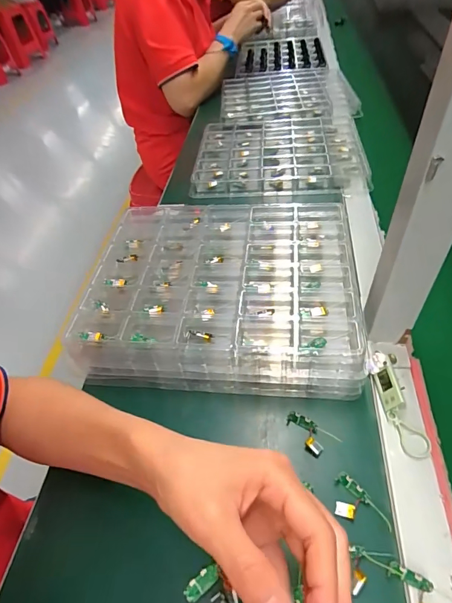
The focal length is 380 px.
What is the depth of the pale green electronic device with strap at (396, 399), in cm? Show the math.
Edge pixels: (376, 351), (420, 460)
True size ≈ 11.1 cm
Size in the image = √((420 − 376)² + (460 − 351)²) = 118 px
Distance = focal length × true size / size in the image = 380 × 11.1 / 118 = 35.7 cm
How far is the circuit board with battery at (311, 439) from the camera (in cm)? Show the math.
Edge pixels: (293, 411), (339, 442)
True size ≈ 5.0 cm
Size in the image = √((339 − 293)² + (442 − 411)²) = 55 px
Distance = focal length × true size / size in the image = 380 × 5.0 / 55 = 34.5 cm
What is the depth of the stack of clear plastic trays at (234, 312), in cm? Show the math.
Edge pixels: (66, 337), (366, 339)
True size ≈ 35.8 cm
Size in the image = √((366 − 66)² + (339 − 337)²) = 300 px
Distance = focal length × true size / size in the image = 380 × 35.8 / 300 = 45.3 cm
